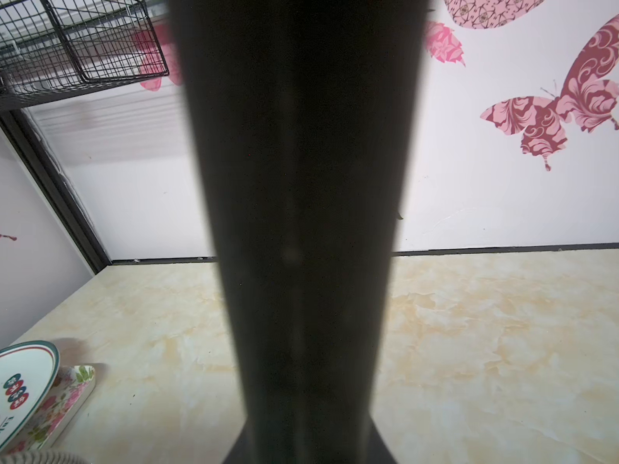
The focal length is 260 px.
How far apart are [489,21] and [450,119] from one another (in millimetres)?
121

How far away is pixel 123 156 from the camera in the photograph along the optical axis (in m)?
0.528

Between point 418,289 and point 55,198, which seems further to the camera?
point 55,198

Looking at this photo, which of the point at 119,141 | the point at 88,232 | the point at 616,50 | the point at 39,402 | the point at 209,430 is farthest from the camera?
the point at 88,232

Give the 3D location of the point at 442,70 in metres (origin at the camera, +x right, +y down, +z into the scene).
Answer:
(0.200, -0.226, 0.382)

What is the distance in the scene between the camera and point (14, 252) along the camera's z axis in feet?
1.647

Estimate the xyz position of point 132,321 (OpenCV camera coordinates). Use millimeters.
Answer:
(-305, 144, 452)

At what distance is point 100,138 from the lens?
51.6cm

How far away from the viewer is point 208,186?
7.1cm

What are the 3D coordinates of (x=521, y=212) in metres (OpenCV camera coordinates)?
(0.371, -0.032, 0.454)

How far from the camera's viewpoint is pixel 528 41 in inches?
13.86

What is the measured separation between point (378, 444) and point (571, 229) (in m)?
0.581

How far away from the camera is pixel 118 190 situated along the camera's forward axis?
22.38 inches

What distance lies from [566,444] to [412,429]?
12.5 cm

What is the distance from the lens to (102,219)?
24.16 inches

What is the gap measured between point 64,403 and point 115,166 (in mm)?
402

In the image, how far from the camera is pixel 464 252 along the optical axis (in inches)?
18.84

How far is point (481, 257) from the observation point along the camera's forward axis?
1.437 ft

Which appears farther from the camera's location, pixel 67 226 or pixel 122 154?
pixel 67 226

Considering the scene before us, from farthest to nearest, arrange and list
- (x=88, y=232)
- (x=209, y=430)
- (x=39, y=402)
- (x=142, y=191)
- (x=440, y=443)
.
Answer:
(x=88, y=232), (x=142, y=191), (x=39, y=402), (x=209, y=430), (x=440, y=443)

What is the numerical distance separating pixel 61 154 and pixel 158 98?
28.4 cm

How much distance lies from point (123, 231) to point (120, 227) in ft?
0.033

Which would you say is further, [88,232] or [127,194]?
[88,232]
